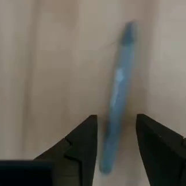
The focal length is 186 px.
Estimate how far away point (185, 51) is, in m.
0.109
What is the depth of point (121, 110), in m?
0.111
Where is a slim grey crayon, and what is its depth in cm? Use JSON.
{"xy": [119, 95], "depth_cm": 11.0}
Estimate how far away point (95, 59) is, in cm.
10.9
